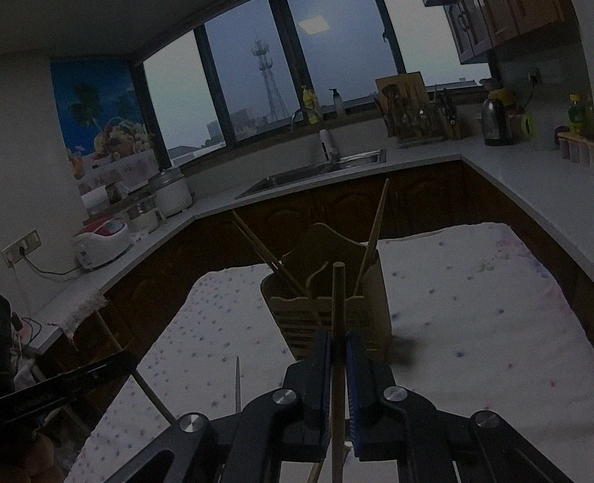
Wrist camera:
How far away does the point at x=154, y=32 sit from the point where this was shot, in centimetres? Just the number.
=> 178
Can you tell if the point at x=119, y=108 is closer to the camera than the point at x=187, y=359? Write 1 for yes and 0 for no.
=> 0
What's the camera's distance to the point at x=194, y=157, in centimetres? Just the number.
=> 228
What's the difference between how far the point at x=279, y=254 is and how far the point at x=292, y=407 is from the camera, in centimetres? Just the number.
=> 153
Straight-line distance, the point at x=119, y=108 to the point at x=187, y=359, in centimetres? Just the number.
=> 224
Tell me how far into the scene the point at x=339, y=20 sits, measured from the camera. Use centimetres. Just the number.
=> 162
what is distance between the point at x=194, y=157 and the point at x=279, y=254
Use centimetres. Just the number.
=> 126
